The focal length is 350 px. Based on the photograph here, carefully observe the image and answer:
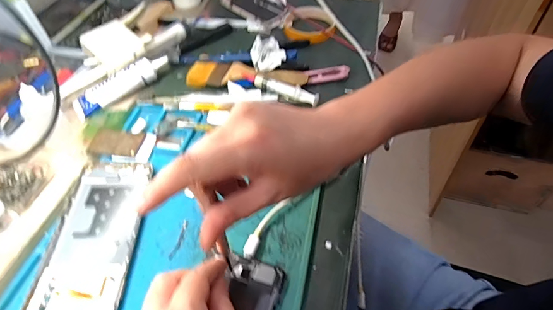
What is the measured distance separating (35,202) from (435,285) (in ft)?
1.78

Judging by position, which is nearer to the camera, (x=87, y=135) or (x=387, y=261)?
(x=87, y=135)

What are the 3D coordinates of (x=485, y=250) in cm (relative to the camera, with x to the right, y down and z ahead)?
(68.0, 31.1, 114.1)

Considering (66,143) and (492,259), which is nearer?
(66,143)

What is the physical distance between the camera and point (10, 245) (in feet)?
1.12

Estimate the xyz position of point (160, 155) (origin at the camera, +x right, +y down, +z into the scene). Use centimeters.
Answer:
(-13.2, 0.0, 39.8)

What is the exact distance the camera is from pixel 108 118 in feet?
1.46

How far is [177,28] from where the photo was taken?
52.3 centimetres

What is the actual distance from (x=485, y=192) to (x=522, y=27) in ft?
1.87

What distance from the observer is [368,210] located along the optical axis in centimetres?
121.9

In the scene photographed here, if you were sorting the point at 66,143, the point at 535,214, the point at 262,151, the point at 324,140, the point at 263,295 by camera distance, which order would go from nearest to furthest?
the point at 262,151 < the point at 324,140 < the point at 263,295 < the point at 66,143 < the point at 535,214

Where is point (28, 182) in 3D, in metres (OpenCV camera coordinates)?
(-0.267, 0.030, 0.378)

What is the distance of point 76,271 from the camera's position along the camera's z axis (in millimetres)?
306

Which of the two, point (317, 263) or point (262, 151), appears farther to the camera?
point (317, 263)

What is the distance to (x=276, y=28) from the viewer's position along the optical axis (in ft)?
1.86

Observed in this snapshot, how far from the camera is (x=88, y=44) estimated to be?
466mm

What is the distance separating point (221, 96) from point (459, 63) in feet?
0.89

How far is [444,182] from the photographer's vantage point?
1139 millimetres

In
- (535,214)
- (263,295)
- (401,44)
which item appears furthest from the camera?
(401,44)

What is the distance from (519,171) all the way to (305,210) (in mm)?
975

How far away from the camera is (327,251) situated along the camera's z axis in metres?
0.32

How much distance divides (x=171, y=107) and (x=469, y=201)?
1087 mm

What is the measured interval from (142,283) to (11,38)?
45.9cm
